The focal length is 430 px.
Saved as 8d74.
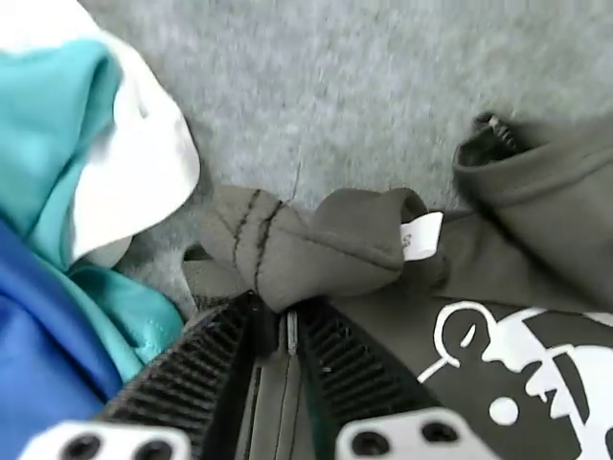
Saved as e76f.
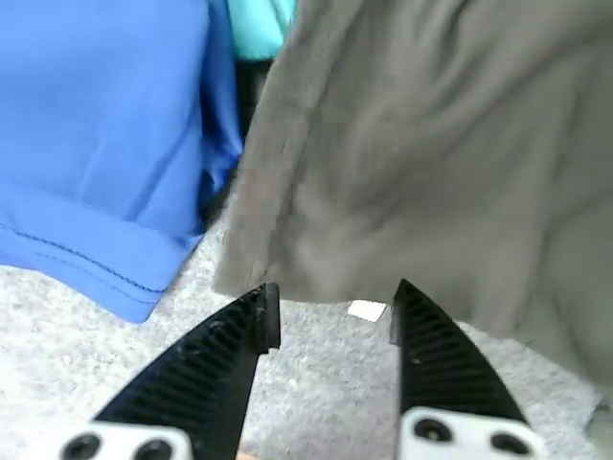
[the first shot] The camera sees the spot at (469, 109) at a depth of seventeen centimetres.
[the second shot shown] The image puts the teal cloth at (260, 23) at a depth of twelve centimetres.
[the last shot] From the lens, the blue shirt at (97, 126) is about twelve centimetres away.
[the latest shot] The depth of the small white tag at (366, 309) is nineteen centimetres.
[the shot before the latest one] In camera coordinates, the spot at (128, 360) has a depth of fifteen centimetres.
